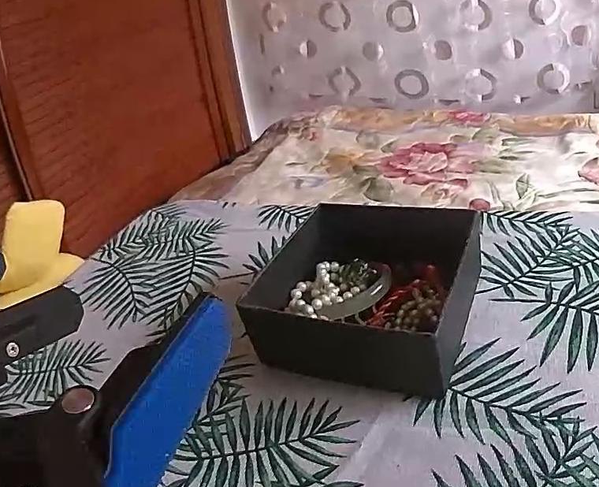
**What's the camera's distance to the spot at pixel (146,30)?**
It's roughly 117 centimetres from the lens.

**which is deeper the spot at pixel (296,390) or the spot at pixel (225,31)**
Looks like the spot at pixel (225,31).

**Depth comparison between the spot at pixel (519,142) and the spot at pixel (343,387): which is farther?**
Looks like the spot at pixel (519,142).

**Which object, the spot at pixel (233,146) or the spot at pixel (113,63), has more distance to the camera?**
The spot at pixel (233,146) is the more distant one.

